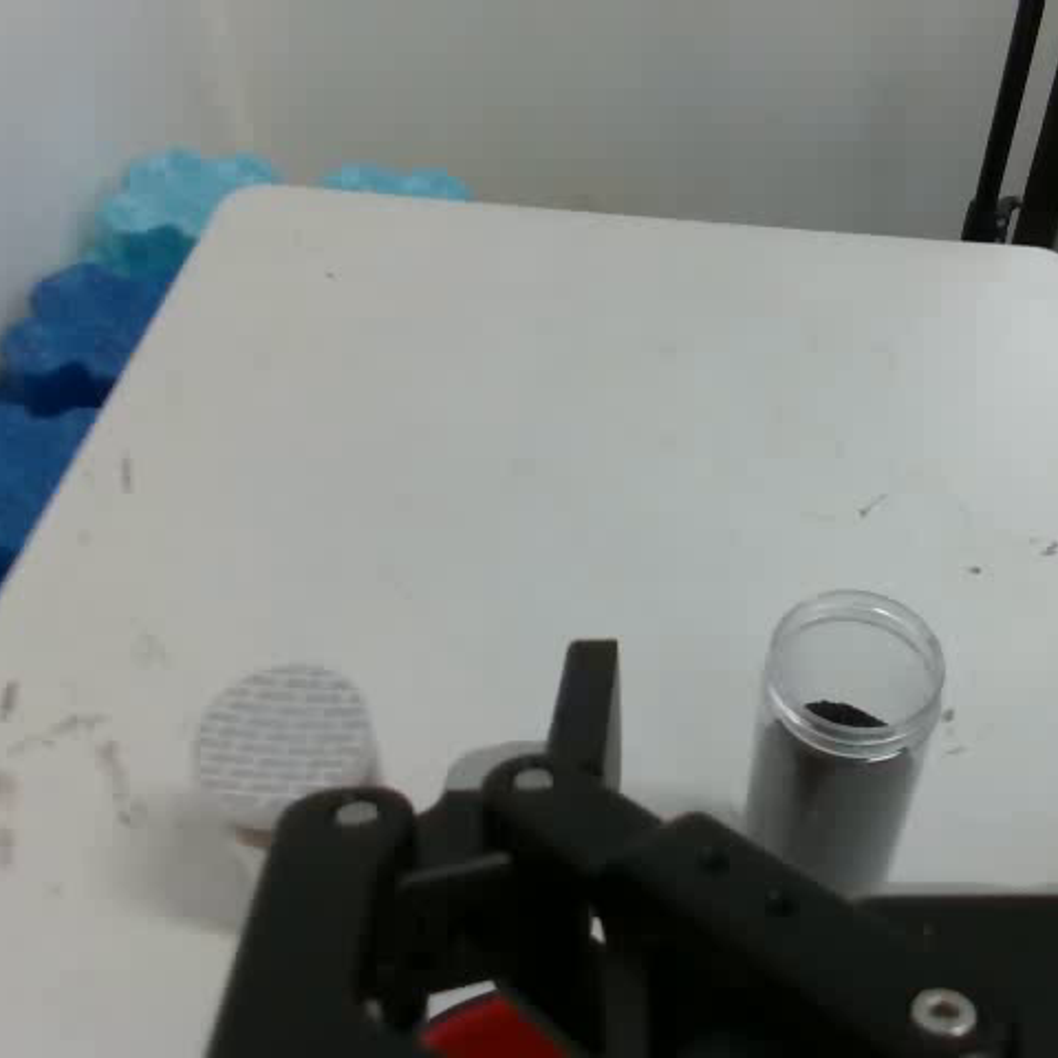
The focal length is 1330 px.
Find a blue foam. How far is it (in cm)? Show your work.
Position in the image: (65, 358)
Edge pixels: (32, 408), (108, 272)
Apparent span = sqrt((108 - 32)^2 + (408 - 272)^2) = 156 px
Actual span: about 12.3 cm
Depth = focal length * actual span / apparent span = 1330 * 12.3 / 156 = 104.9 cm
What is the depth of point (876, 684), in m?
0.498
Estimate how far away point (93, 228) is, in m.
1.121
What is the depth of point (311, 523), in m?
0.730
